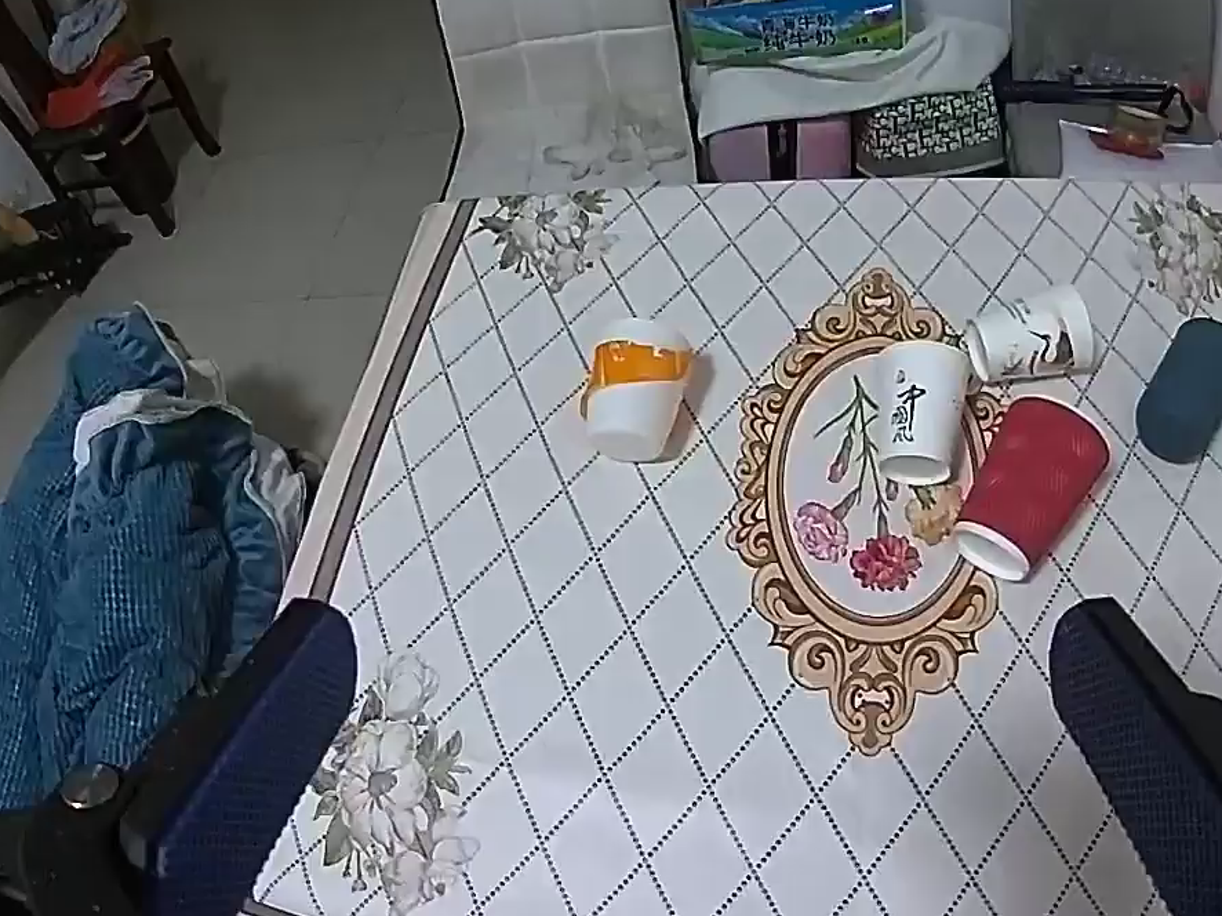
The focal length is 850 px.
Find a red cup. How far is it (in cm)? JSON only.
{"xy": [1032, 484], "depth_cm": 54.7}
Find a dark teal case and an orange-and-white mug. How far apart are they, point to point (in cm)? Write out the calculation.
Dark teal case: at (1192, 396), depth ≈ 58.1 cm
Orange-and-white mug: at (640, 388), depth ≈ 63.7 cm
Gap across the image ≈ 42.8 cm
Depth gap = 63.7 - 58.1 = 5.6 cm
Distance = √(gap across the image² + depth gap²) = √(42.8² + 5.6²) = 43.2 cm
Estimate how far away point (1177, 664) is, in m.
0.514
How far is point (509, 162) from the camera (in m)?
1.426
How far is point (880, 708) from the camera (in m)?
0.530
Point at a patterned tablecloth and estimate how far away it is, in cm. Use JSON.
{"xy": [640, 729], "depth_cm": 53.7}
